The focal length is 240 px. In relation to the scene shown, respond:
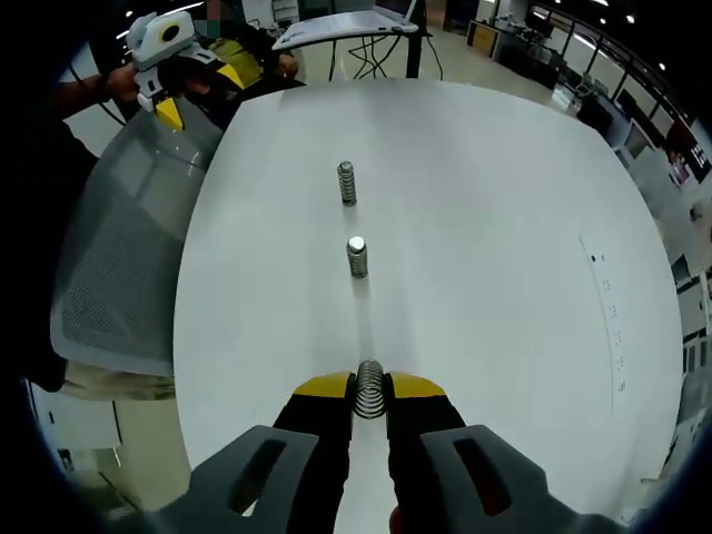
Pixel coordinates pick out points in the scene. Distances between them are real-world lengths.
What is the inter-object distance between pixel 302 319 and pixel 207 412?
15.3 centimetres

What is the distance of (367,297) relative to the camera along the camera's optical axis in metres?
0.220

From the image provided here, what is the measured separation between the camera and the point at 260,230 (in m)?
0.250

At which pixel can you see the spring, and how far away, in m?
(369, 389), 0.106 m

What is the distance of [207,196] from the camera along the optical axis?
0.277 metres

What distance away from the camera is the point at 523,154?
0.308 m

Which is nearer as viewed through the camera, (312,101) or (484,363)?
(484,363)

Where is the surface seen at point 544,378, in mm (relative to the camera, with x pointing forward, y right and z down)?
(181, 195, 116)

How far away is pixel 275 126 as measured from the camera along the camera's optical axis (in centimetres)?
33.1

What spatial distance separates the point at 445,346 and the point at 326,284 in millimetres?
127

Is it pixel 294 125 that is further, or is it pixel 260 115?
pixel 260 115

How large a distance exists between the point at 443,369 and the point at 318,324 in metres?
0.122

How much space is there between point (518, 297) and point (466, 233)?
0.094 metres

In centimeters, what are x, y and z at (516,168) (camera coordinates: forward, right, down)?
(29.1, 24.0, -16.4)

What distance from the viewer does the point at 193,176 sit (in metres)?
0.303

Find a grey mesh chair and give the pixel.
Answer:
(122, 256)

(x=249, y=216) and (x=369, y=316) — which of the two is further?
(x=249, y=216)

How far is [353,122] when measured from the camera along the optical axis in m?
0.324

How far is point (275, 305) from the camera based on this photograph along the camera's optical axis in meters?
0.218
